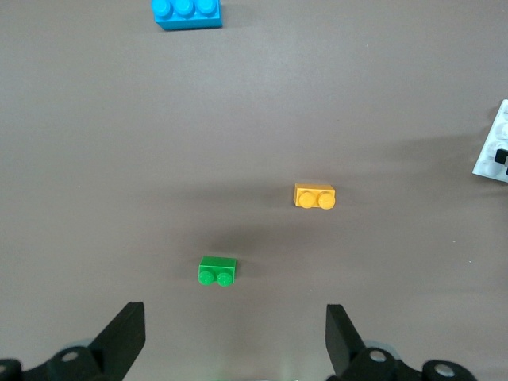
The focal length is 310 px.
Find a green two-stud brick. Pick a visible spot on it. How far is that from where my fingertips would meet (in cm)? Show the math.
Where the fingertips would meet: pixel (237, 310), depth ≈ 16.4 cm
Green two-stud brick: pixel (217, 271), depth ≈ 53.1 cm
Ahead = object depth − fingertip depth = 53.1 − 16.4 = 36.7 cm
Right of the fingertips ≈ -5.6 cm
Down from the fingertips ≈ 7.2 cm
Distance = √(ahead² + right² + down²) = √(36.7² + (-5.6)² + 7.2²) = 37.8 cm
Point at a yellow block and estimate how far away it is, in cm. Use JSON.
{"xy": [314, 196], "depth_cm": 49.4}
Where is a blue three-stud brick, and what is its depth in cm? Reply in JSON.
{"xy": [186, 12], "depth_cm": 42.5}
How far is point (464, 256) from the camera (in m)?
0.566
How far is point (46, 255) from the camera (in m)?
0.564
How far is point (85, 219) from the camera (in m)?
0.547
